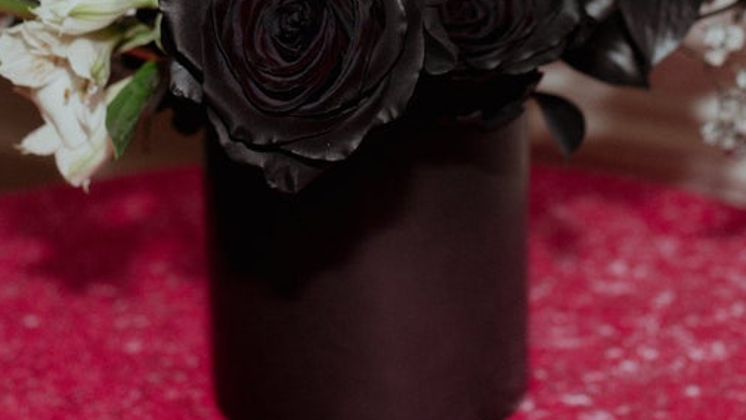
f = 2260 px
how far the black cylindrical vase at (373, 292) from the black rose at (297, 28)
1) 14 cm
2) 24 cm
1
